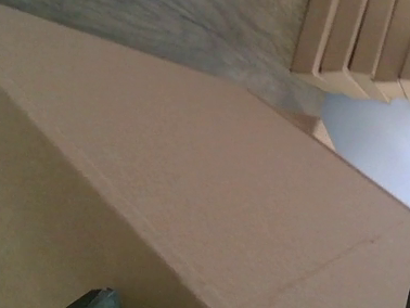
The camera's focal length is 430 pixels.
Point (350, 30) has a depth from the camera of 0.521 m.
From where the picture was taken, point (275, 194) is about 0.167 m away.
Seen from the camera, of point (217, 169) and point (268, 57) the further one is point (268, 57).
